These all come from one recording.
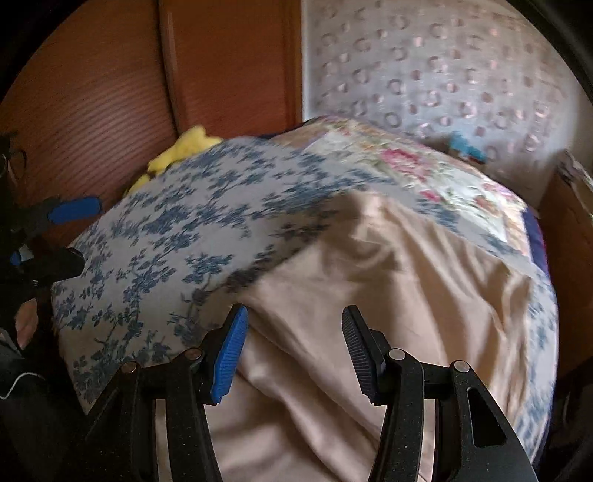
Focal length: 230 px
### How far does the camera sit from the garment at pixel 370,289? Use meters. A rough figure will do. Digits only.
0.15

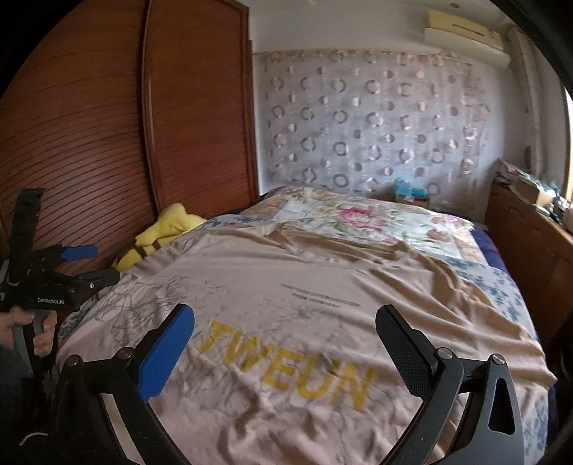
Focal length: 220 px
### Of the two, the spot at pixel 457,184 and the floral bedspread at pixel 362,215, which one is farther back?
spot at pixel 457,184

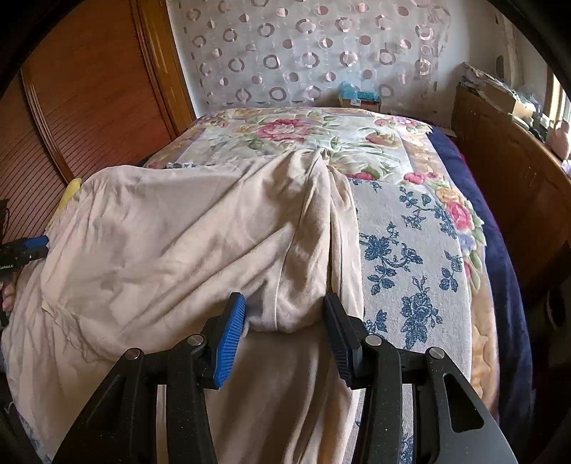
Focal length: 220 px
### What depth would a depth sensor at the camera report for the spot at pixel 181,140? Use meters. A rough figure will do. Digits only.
1.01

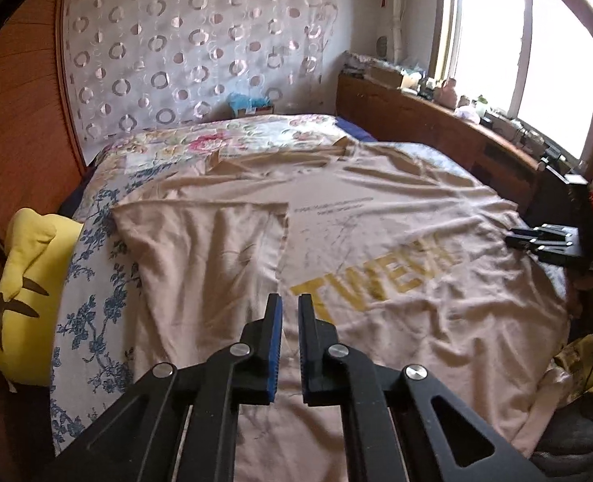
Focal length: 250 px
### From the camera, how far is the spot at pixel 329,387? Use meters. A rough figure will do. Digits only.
0.06

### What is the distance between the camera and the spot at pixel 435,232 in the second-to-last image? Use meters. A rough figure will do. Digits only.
0.20

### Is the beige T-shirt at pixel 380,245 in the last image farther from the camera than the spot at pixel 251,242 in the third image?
Yes

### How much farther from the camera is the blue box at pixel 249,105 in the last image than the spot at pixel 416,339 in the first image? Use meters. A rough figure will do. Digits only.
1.59

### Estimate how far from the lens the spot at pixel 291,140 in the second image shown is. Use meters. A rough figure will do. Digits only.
2.11

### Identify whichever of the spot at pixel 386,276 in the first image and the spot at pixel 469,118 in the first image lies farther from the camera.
spot at pixel 469,118 in the first image

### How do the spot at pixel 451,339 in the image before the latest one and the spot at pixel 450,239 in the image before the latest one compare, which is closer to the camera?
spot at pixel 451,339 in the image before the latest one

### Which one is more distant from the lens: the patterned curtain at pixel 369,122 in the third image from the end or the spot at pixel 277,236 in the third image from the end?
patterned curtain at pixel 369,122 in the third image from the end

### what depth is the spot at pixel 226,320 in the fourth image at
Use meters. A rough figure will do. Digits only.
0.17

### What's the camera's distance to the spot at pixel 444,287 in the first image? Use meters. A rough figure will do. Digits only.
0.17

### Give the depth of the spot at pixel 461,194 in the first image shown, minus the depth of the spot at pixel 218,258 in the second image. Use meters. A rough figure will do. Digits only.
0.40

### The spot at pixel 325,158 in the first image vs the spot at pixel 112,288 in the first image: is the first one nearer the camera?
No

